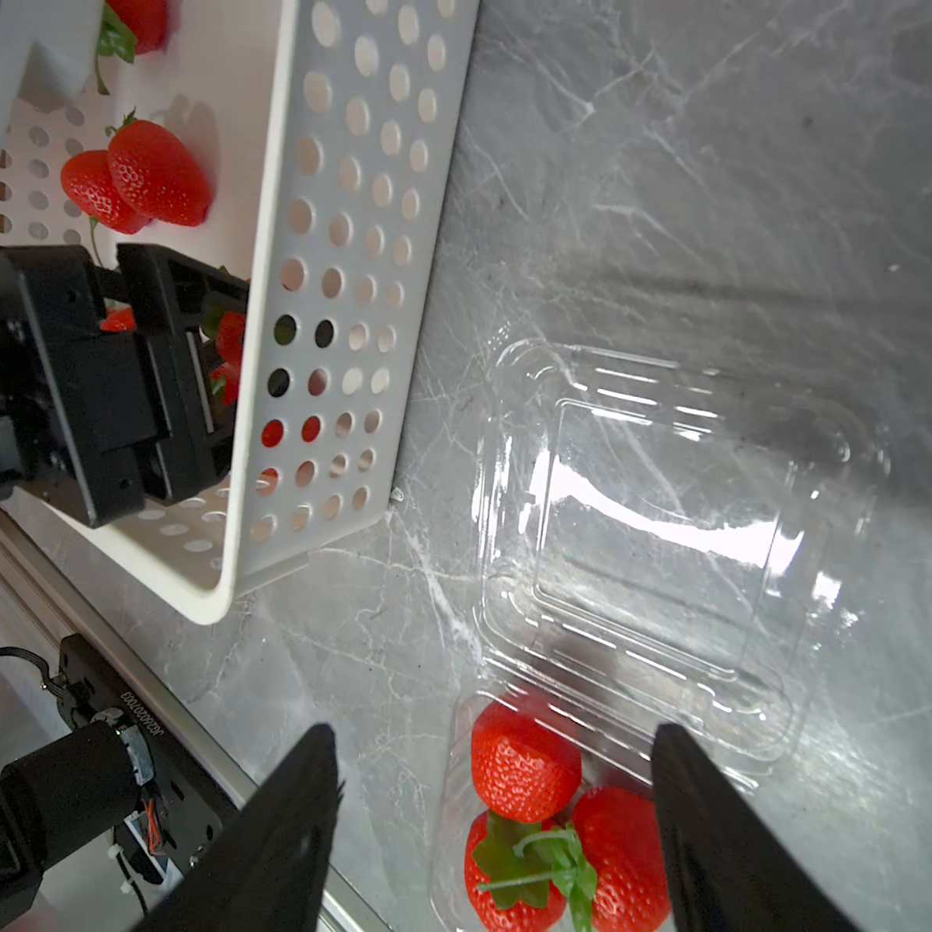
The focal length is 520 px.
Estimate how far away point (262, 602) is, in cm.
28.1
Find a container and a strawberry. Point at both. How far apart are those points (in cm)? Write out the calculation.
Container: pixel (674, 496), depth ≈ 17.0 cm
Strawberry: pixel (523, 759), depth ≈ 16.6 cm
Offset across the image ≈ 9.2 cm
Depth offset = 17.0 - 16.6 = 0.4 cm
Straight-line distance = √(offset across the image² + depth offset²) = √(9.2² + 0.4²) = 9.2 cm
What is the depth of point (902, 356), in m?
0.138
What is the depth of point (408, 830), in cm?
24.5
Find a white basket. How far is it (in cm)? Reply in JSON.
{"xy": [348, 160], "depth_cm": 15.5}
